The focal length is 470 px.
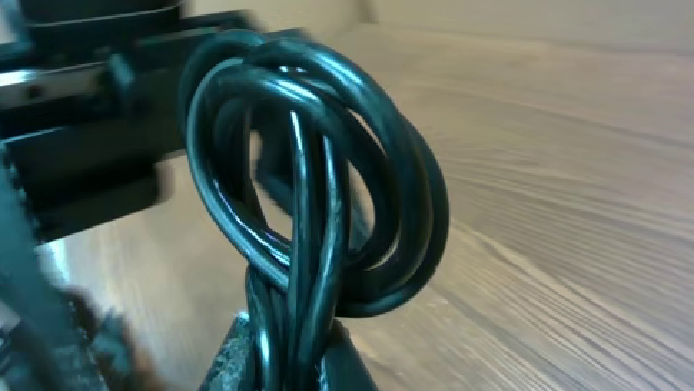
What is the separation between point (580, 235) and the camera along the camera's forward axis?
453 millimetres

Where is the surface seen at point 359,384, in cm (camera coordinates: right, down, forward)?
(0.2, 2.7, 6.8)

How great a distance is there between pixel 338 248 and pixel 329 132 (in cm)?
2.0

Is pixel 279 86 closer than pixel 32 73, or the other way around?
pixel 279 86

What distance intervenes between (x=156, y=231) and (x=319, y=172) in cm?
69.3

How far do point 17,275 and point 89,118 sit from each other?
67 millimetres

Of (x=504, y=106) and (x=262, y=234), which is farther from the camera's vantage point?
(x=504, y=106)

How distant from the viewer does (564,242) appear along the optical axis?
454mm

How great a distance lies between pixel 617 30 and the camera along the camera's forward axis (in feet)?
2.136

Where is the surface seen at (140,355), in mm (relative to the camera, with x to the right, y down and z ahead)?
(-236, 183, 520)

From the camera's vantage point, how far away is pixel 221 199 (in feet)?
0.318

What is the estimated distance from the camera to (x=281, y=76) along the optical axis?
3.27 inches

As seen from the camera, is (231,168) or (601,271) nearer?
(231,168)

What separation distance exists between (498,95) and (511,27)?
18.3 cm

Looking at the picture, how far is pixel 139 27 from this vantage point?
5.47 inches

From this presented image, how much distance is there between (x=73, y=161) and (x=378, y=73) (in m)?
0.757

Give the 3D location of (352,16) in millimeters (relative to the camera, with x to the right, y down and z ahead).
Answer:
(12, -429, 1098)

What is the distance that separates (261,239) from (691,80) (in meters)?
0.644

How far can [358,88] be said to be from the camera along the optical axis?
3.09 inches

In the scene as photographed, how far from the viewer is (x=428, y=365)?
404 mm

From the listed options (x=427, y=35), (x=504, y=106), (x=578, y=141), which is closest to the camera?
(x=578, y=141)

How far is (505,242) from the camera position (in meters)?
0.475

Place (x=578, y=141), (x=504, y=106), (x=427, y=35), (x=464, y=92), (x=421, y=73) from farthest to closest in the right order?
(x=427, y=35), (x=421, y=73), (x=464, y=92), (x=504, y=106), (x=578, y=141)
